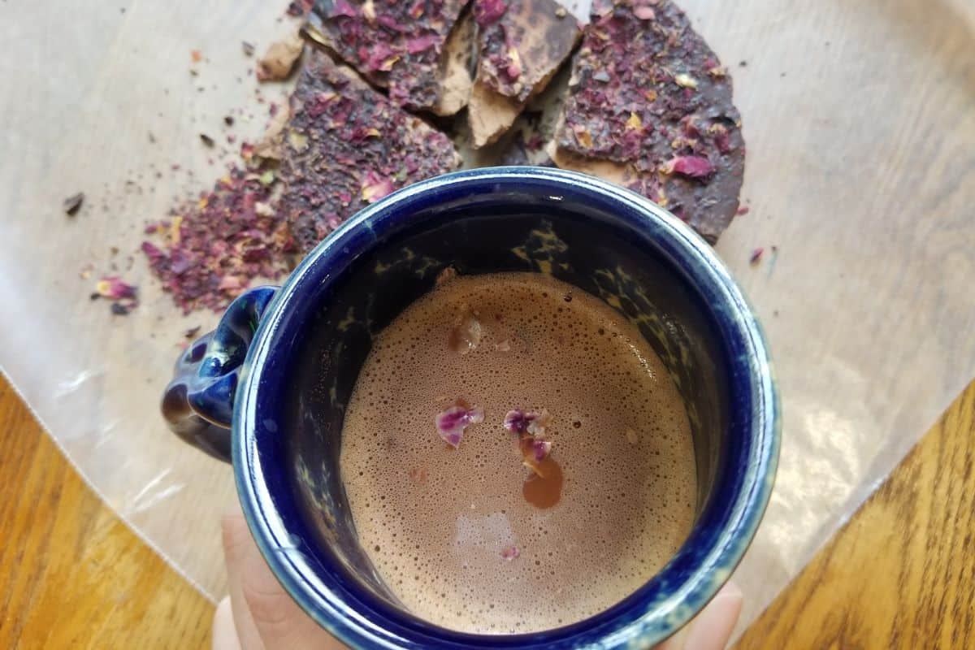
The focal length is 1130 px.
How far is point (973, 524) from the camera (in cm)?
29.3
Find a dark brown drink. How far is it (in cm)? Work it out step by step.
Location: (516, 457)
Endpoints: (445, 282), (580, 618)
Size in pixels = √((580 - 445)² + (618 - 282)²) = 362 px
Real size ≈ 7.4 cm
Distance = focal length × real size / size in pixels = 1130 × 7.4 / 362 = 23.1 cm
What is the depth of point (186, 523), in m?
0.309
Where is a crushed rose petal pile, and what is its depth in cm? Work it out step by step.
Location: (220, 240)
Endpoints: (164, 283), (277, 184)
Size in pixels = √((277 - 164)² + (283 - 184)²) = 150 px
Real size ≈ 4.2 cm
Distance = focal length × real size / size in pixels = 1130 × 4.2 / 150 = 31.6 cm
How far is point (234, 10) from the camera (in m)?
0.330
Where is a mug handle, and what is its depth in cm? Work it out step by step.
Location: (214, 376)
Endpoints: (187, 440), (255, 287)
Size in pixels = √((255 - 187)² + (440 - 287)²) = 167 px
Real size ≈ 3.1 cm
Distance = focal length × real size / size in pixels = 1130 × 3.1 / 167 = 21.0 cm
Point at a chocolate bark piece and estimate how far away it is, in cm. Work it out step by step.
Location: (349, 149)
Endpoints: (279, 208), (400, 108)
Size in pixels = √((400 - 279)² + (208 - 108)²) = 157 px
Real size ≈ 4.3 cm
Distance = focal length × real size / size in pixels = 1130 × 4.3 / 157 = 30.9 cm
